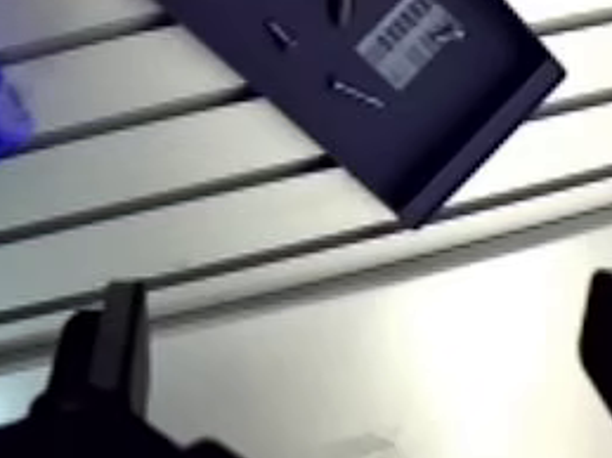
Point to the white label, then give the depth in inches.
Answer: (405, 36), 18.9 inches
